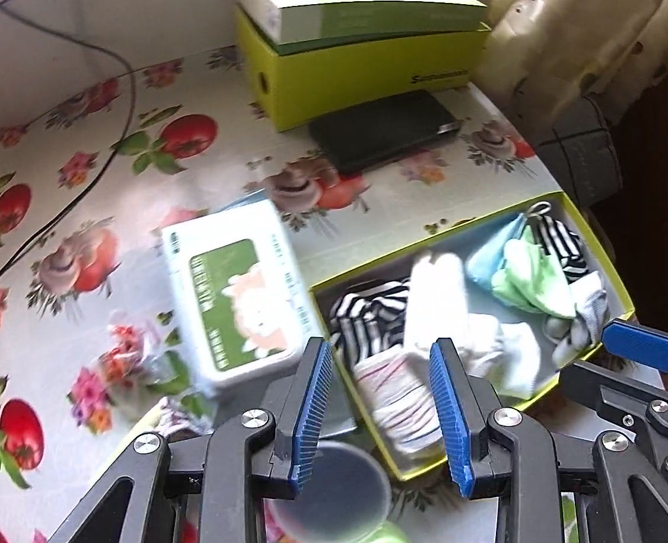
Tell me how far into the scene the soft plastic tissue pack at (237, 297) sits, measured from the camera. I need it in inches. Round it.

9

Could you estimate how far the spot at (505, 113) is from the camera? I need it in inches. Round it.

19

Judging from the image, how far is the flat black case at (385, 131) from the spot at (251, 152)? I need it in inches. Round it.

6

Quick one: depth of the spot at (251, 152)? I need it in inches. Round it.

14

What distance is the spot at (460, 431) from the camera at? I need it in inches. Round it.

3

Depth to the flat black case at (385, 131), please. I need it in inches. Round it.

14

